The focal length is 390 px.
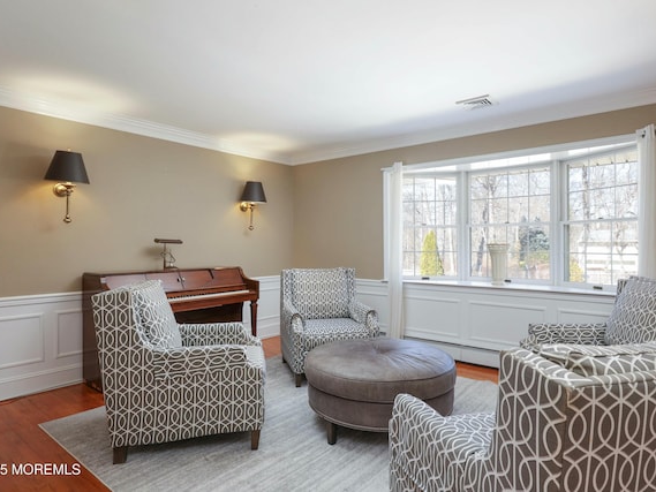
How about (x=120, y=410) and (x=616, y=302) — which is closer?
(x=120, y=410)

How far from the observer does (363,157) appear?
4.85 meters

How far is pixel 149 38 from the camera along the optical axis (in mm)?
2365

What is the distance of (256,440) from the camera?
236 cm

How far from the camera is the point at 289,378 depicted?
11.7 ft

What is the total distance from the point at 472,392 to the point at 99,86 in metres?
3.88

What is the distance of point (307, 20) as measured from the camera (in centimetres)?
217

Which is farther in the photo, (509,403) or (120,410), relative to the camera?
(120,410)

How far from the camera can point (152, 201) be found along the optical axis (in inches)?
162

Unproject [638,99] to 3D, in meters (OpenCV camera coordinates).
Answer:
(2.52, -1.19, 3.14)

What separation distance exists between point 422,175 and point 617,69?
2225 mm

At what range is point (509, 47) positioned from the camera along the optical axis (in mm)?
2463

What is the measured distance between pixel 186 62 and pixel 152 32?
0.38 m

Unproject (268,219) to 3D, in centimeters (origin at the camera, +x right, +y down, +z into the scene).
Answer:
(-81, -36, 529)

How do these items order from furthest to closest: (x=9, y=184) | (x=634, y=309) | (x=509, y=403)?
(x=9, y=184), (x=634, y=309), (x=509, y=403)

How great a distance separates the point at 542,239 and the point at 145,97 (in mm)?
4068

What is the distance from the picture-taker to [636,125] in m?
3.17

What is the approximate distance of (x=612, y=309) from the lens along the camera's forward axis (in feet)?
9.86

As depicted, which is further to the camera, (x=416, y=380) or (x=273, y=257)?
(x=273, y=257)

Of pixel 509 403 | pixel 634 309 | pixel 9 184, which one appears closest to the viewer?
pixel 509 403

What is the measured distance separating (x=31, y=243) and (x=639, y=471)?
160 inches

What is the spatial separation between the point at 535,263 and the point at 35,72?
475 cm

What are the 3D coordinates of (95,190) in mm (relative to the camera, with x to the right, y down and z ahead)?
(-2174, -518, 3693)
